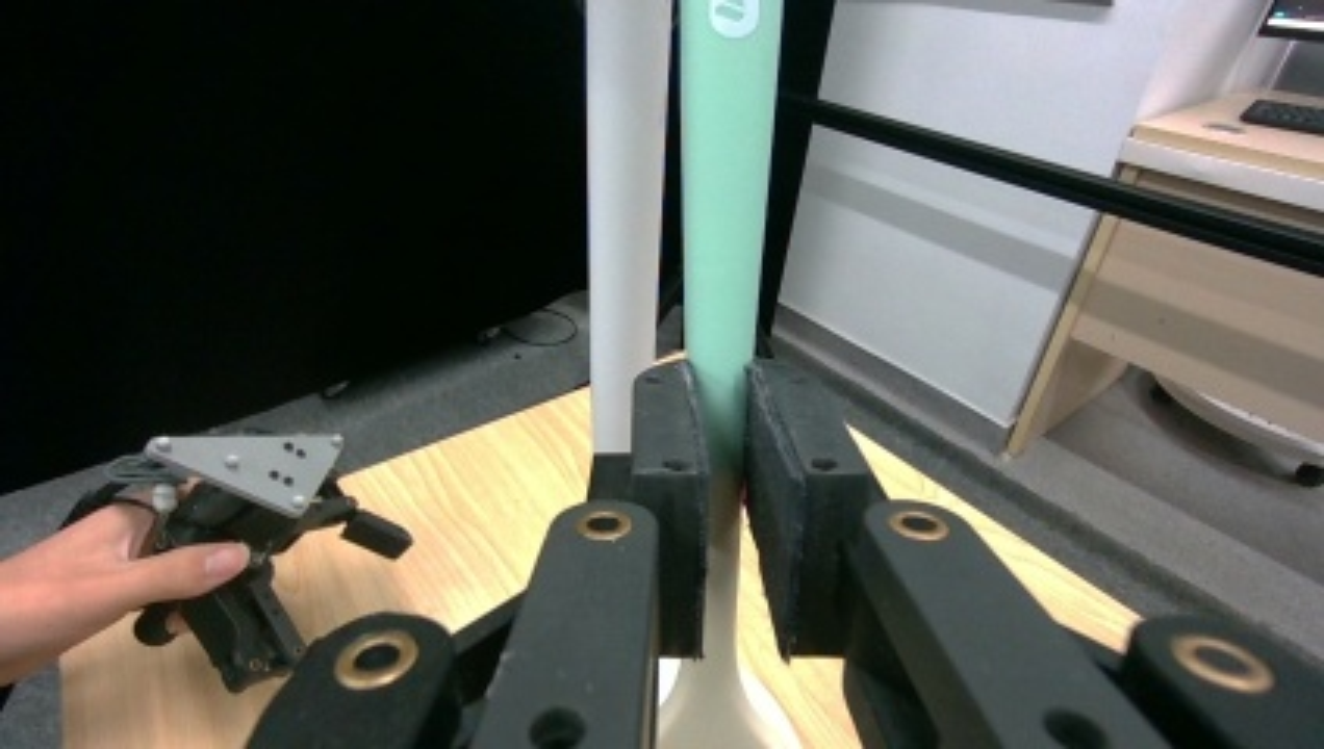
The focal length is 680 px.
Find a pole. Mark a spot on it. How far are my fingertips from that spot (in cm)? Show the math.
Where the fingertips would meet: at (714, 413), depth ≈ 11.2 cm
Pole: at (626, 188), depth ≈ 16.8 cm
Ahead = object depth - fingertip depth = 16.8 - 11.2 = 5.6 cm
Right of the fingertips ≈ -1.7 cm
Down from the fingertips ≈ -5.2 cm
Total distance = √(ahead² + right² + down²) = √(5.6² + (-1.7)² + (-5.2)²) = 7.8 cm
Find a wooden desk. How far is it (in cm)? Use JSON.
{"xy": [1200, 294], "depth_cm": 117.1}
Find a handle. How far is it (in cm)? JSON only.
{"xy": [729, 188], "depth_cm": 8.7}
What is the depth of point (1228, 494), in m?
1.48
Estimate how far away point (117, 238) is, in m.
1.17
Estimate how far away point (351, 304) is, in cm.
151.5
